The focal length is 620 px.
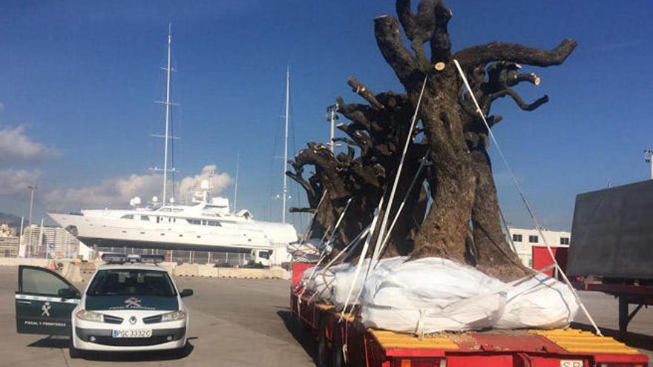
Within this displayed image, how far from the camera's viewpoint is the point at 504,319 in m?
6.57

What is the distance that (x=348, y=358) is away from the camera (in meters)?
7.52

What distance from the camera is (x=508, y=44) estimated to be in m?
8.41

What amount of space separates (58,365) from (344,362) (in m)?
4.72

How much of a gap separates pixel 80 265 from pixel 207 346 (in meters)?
40.5

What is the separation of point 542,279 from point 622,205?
7789 millimetres

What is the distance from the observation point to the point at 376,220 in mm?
10016

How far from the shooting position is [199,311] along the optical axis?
19.3m

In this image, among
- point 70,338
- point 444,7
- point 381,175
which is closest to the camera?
point 444,7

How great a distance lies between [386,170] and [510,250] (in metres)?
4.04

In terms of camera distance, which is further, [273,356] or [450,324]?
[273,356]

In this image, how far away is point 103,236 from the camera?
78.2 meters

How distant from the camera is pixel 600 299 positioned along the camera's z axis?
35656mm

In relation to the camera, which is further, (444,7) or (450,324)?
(444,7)

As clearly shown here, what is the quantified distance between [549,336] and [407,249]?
18.9 ft

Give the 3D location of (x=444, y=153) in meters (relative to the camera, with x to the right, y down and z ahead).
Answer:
(1.60, -0.40, 8.41)

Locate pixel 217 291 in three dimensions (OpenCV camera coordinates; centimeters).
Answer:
(-530, 525, 3012)

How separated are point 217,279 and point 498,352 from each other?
139 feet

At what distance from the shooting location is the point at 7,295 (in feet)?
77.4

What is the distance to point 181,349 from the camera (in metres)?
11.3

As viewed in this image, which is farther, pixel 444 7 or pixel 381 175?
pixel 381 175

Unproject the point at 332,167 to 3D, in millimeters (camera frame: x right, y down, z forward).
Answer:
(162, -476, 18156)

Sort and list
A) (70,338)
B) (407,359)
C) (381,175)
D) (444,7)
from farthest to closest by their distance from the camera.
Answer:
1. (381,175)
2. (70,338)
3. (444,7)
4. (407,359)
